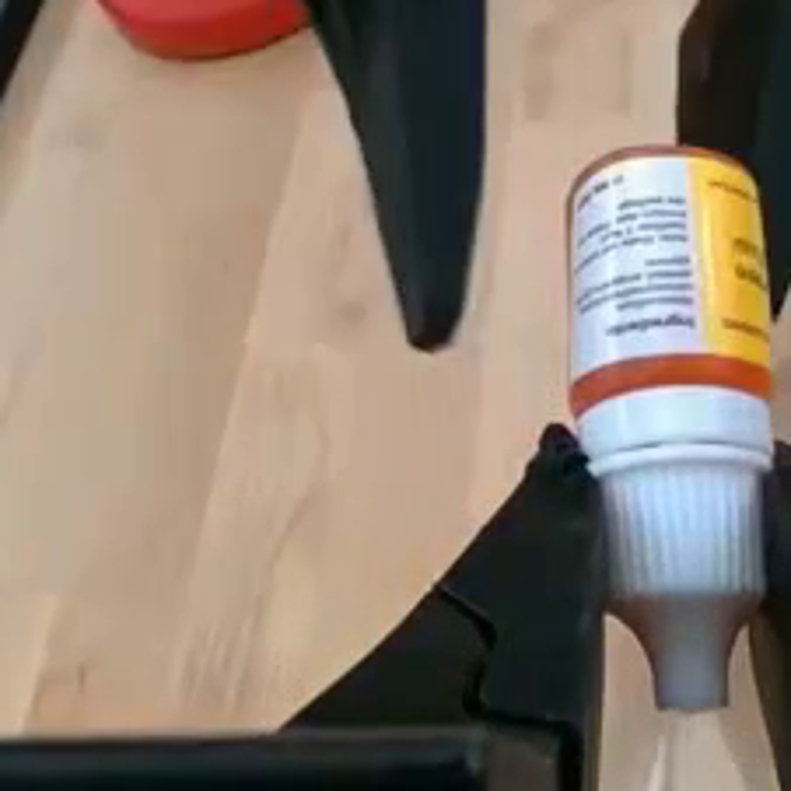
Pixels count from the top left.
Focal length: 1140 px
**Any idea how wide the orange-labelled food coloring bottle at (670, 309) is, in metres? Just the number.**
0.017

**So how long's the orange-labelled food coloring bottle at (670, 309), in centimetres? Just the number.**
4.9

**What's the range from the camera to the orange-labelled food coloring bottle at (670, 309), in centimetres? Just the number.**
10.0

